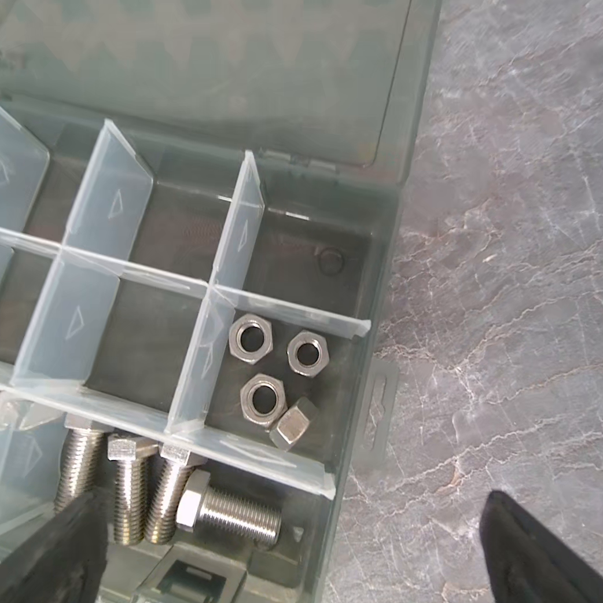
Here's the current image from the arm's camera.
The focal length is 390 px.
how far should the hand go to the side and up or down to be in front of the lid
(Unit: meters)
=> Left 0.004 metres / up 0.104 metres
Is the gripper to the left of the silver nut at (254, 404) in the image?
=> No
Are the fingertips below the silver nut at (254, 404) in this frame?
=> Yes
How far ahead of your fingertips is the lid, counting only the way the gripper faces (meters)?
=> 0.236 metres
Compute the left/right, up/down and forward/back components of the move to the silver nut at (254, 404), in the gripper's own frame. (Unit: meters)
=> Left 0.019 metres / down 0.056 metres / forward 0.103 metres
